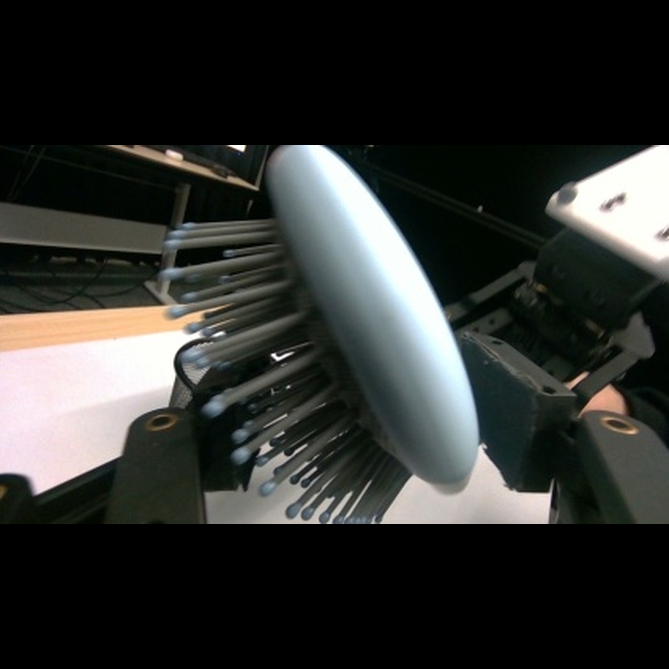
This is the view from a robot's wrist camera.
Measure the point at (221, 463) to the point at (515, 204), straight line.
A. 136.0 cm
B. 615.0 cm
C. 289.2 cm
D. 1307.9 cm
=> A
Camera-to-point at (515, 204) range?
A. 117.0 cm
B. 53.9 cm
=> A
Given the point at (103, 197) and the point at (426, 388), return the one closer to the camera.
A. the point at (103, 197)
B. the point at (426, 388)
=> B
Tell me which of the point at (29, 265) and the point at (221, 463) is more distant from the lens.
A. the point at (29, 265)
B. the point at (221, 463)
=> A
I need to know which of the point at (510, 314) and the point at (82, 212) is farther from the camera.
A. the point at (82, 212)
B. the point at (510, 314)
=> A
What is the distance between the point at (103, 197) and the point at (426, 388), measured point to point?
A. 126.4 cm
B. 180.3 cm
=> B
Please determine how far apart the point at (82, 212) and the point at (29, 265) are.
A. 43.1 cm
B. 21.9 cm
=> A
